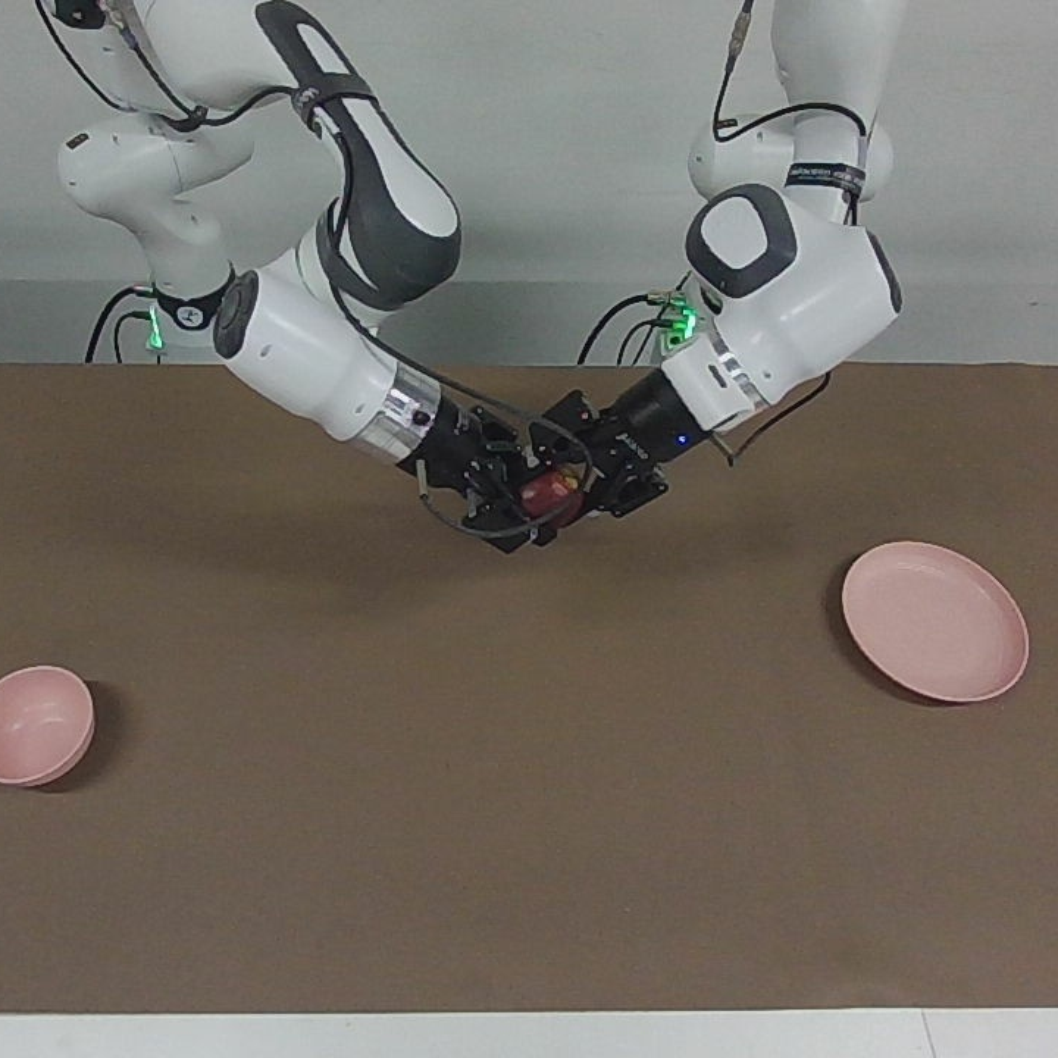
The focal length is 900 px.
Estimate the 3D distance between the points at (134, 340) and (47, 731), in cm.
68.3
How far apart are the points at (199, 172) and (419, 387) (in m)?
0.612
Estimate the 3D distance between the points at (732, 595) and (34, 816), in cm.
76.5
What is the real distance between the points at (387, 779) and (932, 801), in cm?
53.7
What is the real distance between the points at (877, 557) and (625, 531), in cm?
28.7
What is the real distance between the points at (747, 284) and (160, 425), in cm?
76.6
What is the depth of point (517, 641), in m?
0.989
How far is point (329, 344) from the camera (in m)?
0.680
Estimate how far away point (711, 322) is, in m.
0.741
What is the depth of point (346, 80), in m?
0.696
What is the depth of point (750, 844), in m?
0.861
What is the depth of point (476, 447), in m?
0.769
